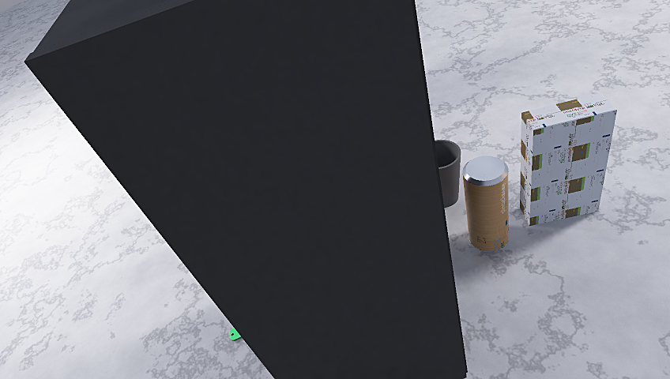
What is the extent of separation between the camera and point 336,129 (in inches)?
10.36

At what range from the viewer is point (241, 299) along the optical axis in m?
0.338

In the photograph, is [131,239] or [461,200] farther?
[131,239]

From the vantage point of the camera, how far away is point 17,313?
77.7cm

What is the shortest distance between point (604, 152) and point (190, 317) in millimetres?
603

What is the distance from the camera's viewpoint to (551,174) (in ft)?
1.872

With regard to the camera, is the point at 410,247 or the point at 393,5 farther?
the point at 410,247

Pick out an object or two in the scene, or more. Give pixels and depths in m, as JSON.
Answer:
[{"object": "box", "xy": [565, 158], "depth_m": 0.554}, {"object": "can", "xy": [487, 202], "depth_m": 0.552}]

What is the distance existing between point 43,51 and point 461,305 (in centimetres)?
51.5

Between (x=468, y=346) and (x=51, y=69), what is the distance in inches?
19.57

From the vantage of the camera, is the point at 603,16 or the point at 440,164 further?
the point at 603,16

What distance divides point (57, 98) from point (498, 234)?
52.2 centimetres

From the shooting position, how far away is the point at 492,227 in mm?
582

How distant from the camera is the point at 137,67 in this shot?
216mm

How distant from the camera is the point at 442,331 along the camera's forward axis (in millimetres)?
433

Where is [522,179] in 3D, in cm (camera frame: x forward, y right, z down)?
(61.3, 25.4, -1.3)

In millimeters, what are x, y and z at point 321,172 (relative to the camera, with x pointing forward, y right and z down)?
(280, -9, -11)

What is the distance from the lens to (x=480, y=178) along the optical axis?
53.8cm
